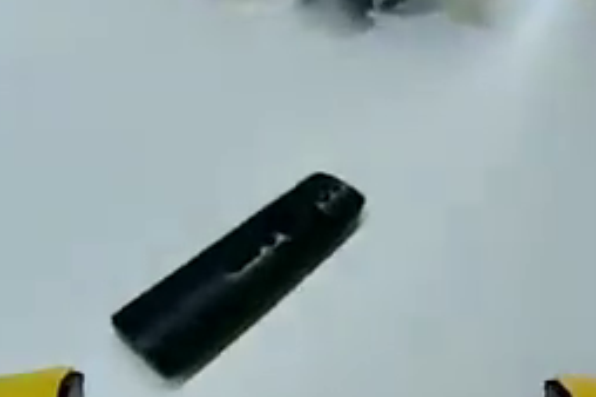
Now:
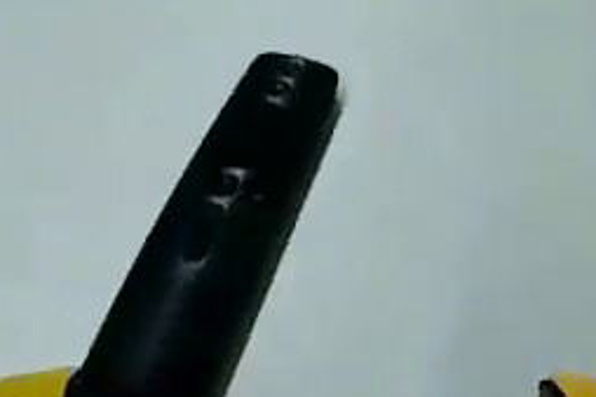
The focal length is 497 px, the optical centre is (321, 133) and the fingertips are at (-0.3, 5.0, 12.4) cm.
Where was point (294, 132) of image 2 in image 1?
[323, 227]
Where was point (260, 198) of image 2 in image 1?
[285, 257]
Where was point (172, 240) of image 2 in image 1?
[219, 256]
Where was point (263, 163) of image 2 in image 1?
[297, 237]
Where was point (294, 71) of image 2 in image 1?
[336, 190]
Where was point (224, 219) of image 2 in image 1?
[259, 258]
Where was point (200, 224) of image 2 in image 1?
[242, 254]
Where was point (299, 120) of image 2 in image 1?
[329, 221]
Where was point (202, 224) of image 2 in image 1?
[243, 255]
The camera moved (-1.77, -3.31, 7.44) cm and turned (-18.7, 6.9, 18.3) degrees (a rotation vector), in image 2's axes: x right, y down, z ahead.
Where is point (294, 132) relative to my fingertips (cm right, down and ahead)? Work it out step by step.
In image 1: (323, 227)
Lens distortion: small
Corrected for the turn = (323, 227) rotated by (18.7, -6.9, -18.3) degrees = (267, 70)
Shift in y = 70 - 132 = -62 px
Pixels from centre = 70 - 133 = -63 px
Depth = (focal length * move down - pixels from centre * move ahead) / shift = (497 * (-3.31) - (-63) * 7.44) / (-62) = (-1645.07 - (-468.72)) / (-62) = -1176.35 / (-62) = 19.0 cm
Right of the camera = (x - centre x) * depth / focal length = (294 - 321) * 19.0 / 497 = -1.0 cm
Down from the camera = (y - centre y) * depth / focal length = (132 - 133) * 19.0 / 497 = 0.0 cm
From the fingertips = (right, down, depth) - fingertips = (-1.0, 0.0, 19.0) - (-0.3, 5.0, 12.4) = (-0.7, -5.0, 6.6) cm
Between the fingers? no
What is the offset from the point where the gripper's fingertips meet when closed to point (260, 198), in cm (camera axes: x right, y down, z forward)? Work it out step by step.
In image 1: (285, 257)
Lens distortion: small
Corrected for the turn = (285, 257) rotated by (18.7, -6.9, -18.3) degrees = (241, 110)
Shift in y = 110 - 198 = -88 px
Pixels from centre = 110 - 133 = -23 px
Depth = (focal length * move down - pixels from centre * move ahead) / shift = (497 * (-3.31) - (-23) * 7.44) / (-88) = (-1645.07 - (-171.12)) / (-88) = -1473.95 / (-88) = 16.7 cm
Right of the camera = (x - centre x) * depth / focal length = (260 - 321) * 16.7 / 497 = -2.0 cm
Down from the camera = (y - centre y) * depth / focal length = (198 - 133) * 16.7 / 497 = 2.2 cm
From the fingertips = (right, down, depth) - fingertips = (-2.0, 2.2, 16.7) - (-0.3, 5.0, 12.4) = (-1.7, -2.8, 4.3) cm
Between the fingers? no
